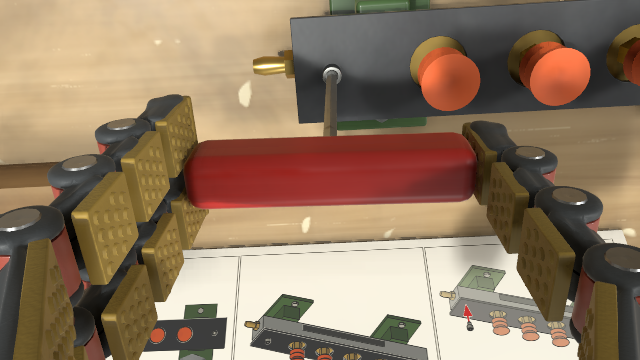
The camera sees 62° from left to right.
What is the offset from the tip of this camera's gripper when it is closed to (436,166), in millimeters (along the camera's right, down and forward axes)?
(31, -1, -13)

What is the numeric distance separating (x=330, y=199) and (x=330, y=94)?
84mm

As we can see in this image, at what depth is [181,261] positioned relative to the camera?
0.162m

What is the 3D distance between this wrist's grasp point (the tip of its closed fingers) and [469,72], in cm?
11.1

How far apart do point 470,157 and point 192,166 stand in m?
0.083

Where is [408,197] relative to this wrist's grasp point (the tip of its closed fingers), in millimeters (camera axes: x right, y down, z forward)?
(24, 8, -8)

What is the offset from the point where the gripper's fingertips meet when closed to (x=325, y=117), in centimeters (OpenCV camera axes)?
(-0.1, -2.2, 4.1)

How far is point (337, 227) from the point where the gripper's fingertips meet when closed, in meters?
0.226

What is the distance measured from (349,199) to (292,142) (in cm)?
2.6

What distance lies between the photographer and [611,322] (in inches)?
3.51

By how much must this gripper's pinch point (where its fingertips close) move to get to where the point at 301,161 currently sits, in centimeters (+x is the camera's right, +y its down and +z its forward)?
(-0.8, -0.3, -1.1)

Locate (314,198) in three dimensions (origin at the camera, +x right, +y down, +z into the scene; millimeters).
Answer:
(-2, 6, 162)

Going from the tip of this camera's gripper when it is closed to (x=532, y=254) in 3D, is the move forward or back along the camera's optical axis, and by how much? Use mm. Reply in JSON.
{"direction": "back", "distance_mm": 49}

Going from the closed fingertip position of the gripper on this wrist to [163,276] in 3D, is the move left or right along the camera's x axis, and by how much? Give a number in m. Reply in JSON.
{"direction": "left", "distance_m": 0.046}

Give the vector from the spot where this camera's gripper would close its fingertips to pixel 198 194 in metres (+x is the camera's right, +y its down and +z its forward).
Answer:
(-0.040, 0.007, -0.007)

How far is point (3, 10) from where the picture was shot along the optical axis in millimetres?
327

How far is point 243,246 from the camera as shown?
40.1 centimetres

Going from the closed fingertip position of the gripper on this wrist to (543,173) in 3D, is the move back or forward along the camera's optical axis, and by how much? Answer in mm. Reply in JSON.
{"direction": "back", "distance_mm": 25}

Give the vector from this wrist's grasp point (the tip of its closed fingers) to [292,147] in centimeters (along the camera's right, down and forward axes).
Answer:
(-1.1, -0.7, -0.5)

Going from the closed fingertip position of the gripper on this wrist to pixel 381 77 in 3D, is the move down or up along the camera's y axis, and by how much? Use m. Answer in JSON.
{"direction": "up", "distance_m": 0.051}
